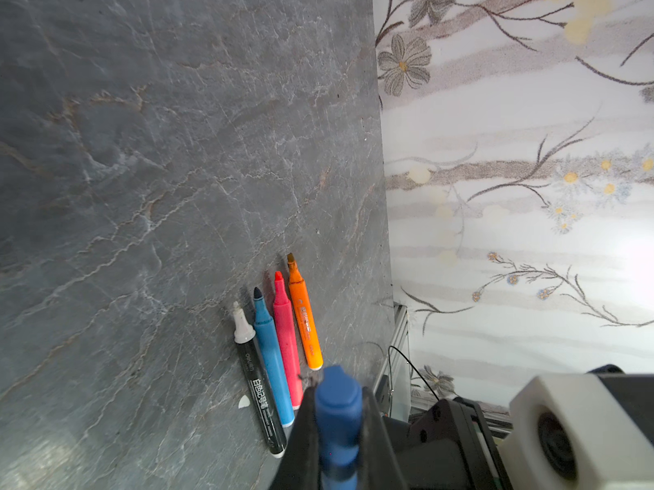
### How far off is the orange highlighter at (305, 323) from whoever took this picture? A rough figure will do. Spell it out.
ten inches

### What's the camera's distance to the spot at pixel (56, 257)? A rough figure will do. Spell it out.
five inches

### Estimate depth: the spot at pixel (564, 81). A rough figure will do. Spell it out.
seventeen inches

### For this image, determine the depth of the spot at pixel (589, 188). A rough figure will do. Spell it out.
eighteen inches

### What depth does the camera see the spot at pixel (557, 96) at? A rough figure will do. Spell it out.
eighteen inches

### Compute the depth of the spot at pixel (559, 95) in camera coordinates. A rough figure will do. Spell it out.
seventeen inches

